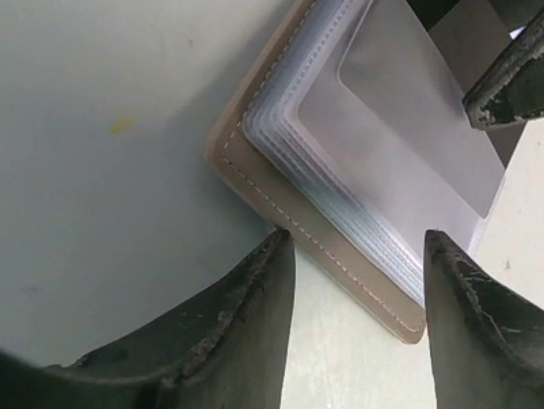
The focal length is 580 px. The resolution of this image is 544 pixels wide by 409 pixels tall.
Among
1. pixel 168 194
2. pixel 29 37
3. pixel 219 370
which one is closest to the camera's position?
pixel 219 370

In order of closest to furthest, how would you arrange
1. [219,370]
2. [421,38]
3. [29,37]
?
1. [219,370]
2. [29,37]
3. [421,38]

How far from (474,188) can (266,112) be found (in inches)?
3.19

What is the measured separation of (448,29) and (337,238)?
0.228 ft

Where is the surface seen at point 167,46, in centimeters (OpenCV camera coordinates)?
(-2.2, -3.4, 13.0)

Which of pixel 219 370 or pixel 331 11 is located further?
pixel 331 11

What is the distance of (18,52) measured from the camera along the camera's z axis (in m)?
0.113

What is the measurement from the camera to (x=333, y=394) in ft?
0.570

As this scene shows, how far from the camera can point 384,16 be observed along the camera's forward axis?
0.481 feet

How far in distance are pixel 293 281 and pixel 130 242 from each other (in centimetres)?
3.9

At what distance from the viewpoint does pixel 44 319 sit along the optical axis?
121mm

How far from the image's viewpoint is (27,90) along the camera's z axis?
11.5 cm

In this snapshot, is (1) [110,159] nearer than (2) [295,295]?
Yes

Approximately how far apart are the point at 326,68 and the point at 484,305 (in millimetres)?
72

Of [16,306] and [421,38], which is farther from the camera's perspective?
[421,38]

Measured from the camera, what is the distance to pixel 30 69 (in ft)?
0.377

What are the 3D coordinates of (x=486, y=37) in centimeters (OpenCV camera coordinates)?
(6.5, -5.1, 16.8)

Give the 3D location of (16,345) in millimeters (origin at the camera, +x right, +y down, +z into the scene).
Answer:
(-47, 26, 119)

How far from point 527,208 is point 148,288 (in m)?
0.170

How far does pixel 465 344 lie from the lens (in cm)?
8.2

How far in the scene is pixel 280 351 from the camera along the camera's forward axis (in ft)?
0.415

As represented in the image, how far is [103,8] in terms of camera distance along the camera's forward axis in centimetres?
12.1

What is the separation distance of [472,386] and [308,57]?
8.7 cm
